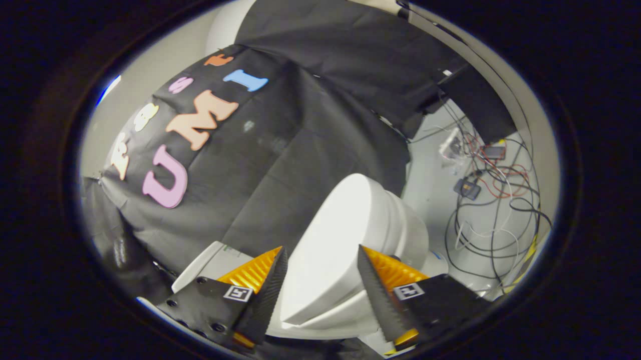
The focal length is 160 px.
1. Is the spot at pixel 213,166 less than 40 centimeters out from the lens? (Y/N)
N.
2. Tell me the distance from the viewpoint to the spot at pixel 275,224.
About 72.7 centimeters.
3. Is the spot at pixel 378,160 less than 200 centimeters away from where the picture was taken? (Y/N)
Y.
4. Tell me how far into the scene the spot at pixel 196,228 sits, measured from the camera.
About 58.6 centimeters.
